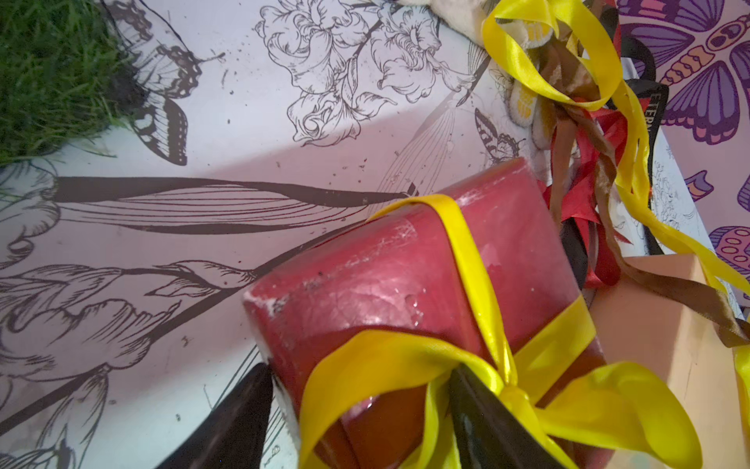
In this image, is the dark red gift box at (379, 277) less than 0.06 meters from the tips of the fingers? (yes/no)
Yes
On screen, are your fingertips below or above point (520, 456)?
The fingertips appear above point (520, 456) in the photo.
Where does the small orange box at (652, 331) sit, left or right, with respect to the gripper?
The side of the gripper that the small orange box at (652, 331) is on is the right.
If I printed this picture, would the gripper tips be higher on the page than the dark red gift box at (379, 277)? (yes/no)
No.
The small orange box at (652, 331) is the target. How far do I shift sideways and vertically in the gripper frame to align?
To line the gripper up with the small orange box at (652, 331) in its own frame, it should move 22.0 centimeters right and 6.6 centimeters down.
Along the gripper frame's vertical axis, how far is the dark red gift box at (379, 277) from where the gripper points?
The TCP, moving up or down in the gripper's own frame to center on the dark red gift box at (379, 277), needs to go 3.6 centimeters up.
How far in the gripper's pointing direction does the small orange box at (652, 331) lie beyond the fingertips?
Projected onto the approach axis, the distance from the fingertips to the small orange box at (652, 331) comes to 8.3 centimeters.
